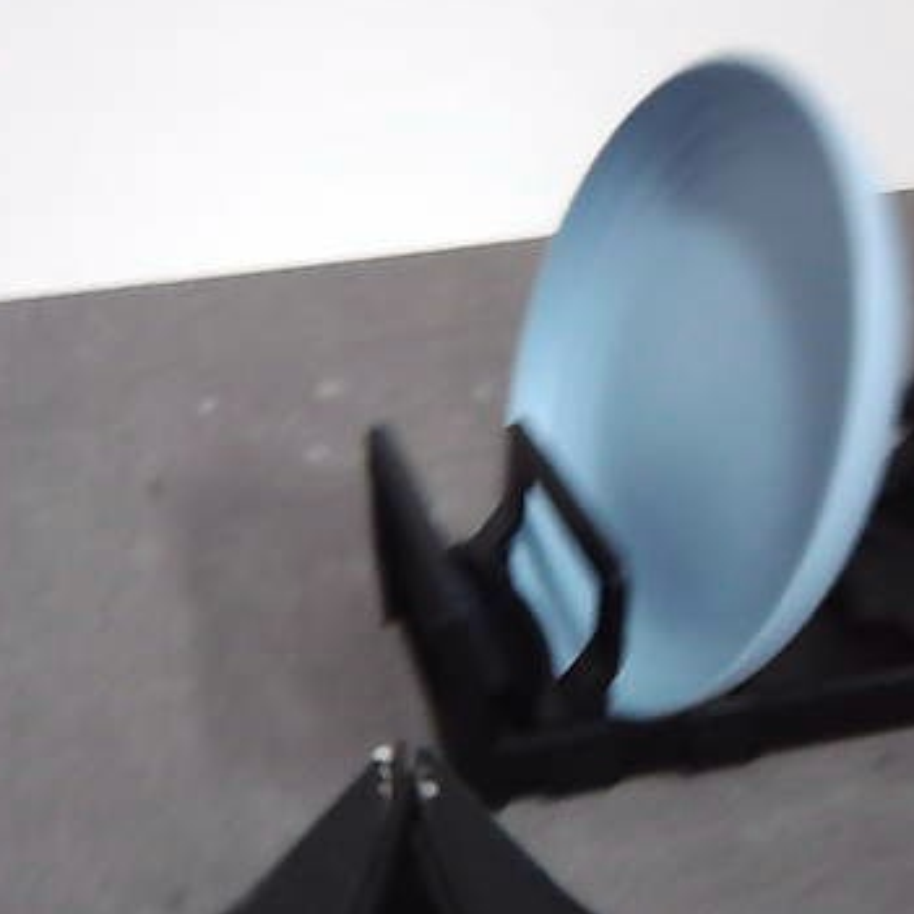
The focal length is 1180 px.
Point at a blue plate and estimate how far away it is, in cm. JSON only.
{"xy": [706, 373], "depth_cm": 38.2}
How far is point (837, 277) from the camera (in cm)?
31.0
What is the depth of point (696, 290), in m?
0.394
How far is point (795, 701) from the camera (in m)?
0.372
